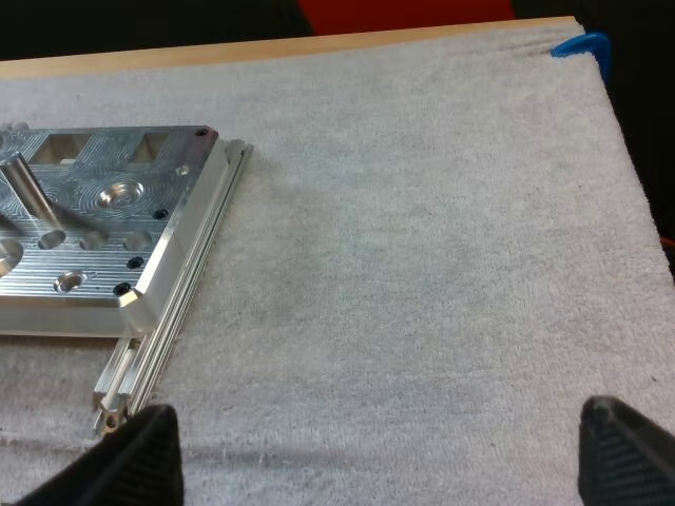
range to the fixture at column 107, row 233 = 431 mm
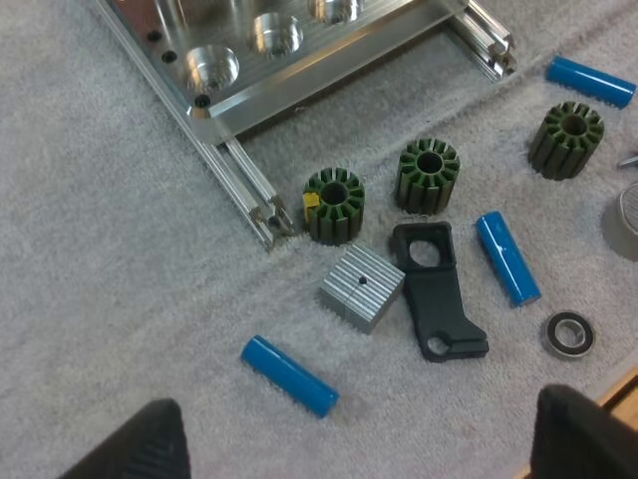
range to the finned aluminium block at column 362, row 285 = 377 mm
